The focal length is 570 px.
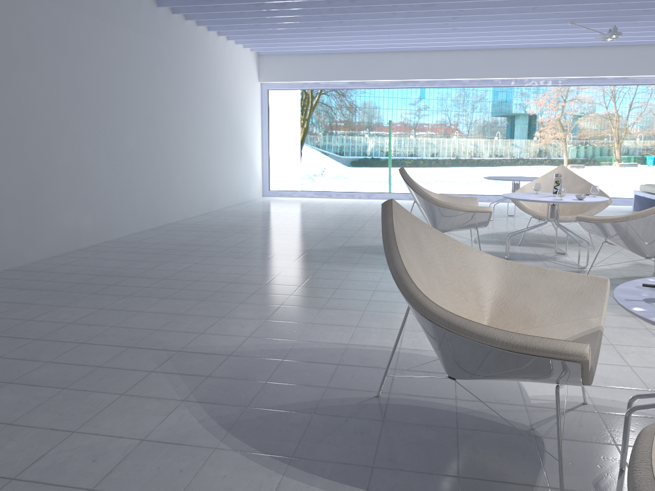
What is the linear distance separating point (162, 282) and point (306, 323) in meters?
1.38

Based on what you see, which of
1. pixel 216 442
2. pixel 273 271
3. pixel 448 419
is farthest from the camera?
pixel 273 271

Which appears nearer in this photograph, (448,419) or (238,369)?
(448,419)

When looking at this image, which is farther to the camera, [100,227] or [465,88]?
[465,88]

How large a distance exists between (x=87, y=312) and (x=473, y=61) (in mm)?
7697

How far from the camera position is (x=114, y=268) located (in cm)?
437

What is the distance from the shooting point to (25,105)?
4441 mm

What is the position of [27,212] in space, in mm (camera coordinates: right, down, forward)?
(-2382, -262, 4508)

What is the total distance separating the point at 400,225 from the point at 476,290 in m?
0.44

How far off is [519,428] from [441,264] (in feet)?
2.04

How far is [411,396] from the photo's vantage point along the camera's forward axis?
7.12 feet

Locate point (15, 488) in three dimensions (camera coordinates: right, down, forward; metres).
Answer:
(-0.87, 0.68, 1.58)

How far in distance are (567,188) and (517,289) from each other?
400 centimetres

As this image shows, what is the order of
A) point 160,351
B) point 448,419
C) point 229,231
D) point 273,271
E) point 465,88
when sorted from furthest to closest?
point 465,88, point 229,231, point 273,271, point 160,351, point 448,419

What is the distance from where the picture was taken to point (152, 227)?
21.2ft

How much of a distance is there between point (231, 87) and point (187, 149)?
183cm

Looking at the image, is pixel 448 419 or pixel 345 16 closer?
pixel 448 419

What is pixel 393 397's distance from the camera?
84.9 inches

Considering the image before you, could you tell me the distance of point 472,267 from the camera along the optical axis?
2.20 meters

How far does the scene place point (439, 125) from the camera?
1108cm

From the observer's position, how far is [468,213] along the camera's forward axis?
4.48 m

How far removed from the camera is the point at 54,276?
13.4ft

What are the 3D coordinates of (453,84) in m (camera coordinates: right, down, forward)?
(2.08, -2.66, 9.34)
